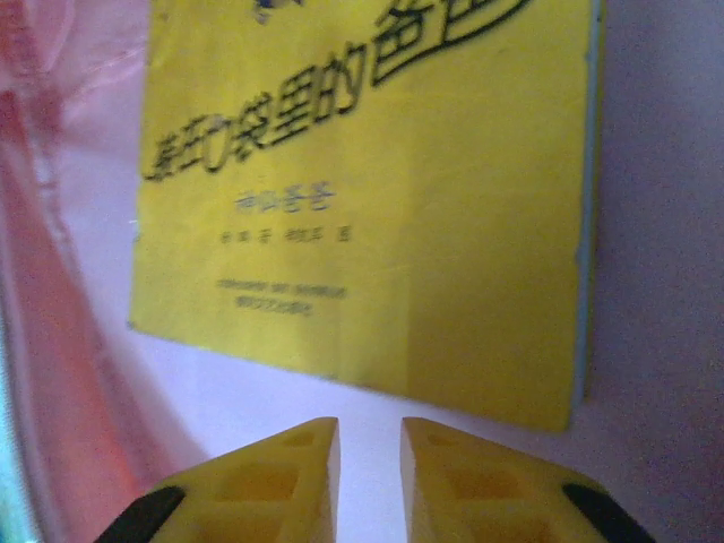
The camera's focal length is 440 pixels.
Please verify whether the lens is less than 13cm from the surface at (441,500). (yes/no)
Yes
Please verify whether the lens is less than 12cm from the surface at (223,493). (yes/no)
Yes
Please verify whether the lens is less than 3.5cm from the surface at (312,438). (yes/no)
No
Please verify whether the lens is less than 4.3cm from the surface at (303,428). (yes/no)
No
